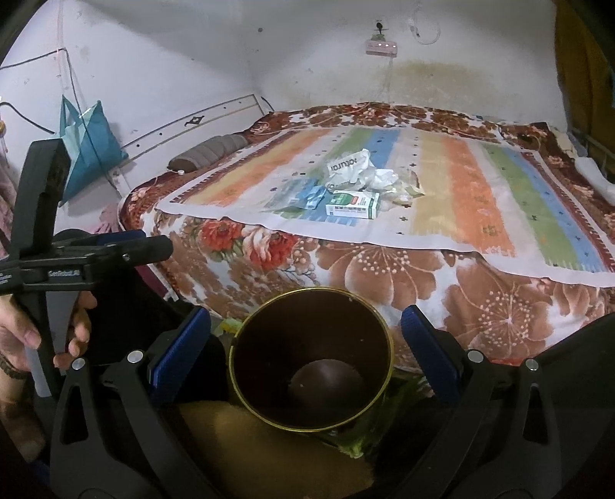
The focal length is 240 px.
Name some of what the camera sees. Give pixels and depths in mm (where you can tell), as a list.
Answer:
- floral blanket (423, 276): 324 mm
- grey pillow (210, 156): 1004 mm
- teal bag (90, 142)
- green-and-white carton (353, 205): 443 mm

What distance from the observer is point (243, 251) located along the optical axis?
0.48 metres

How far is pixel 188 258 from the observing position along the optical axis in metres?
0.61

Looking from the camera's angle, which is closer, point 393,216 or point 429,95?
point 393,216

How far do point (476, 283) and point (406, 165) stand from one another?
45.6cm

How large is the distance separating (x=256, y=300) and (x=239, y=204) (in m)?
0.24

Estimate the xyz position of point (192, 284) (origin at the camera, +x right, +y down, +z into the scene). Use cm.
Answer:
(-37.8, 14.0, 72.1)

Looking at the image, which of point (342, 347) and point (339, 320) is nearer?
point (339, 320)

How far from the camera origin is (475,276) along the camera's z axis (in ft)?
0.95

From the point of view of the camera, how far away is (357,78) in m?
1.17

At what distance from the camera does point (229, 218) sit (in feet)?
1.72

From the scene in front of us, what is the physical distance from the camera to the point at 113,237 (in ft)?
0.61

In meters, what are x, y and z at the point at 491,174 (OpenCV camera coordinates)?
(0.574, -0.211, 0.541)

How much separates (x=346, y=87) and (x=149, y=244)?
152.0cm

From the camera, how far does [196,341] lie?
91mm

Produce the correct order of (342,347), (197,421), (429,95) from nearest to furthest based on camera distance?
(197,421) → (342,347) → (429,95)

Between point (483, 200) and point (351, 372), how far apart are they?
20.56 inches

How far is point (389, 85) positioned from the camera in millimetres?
1109
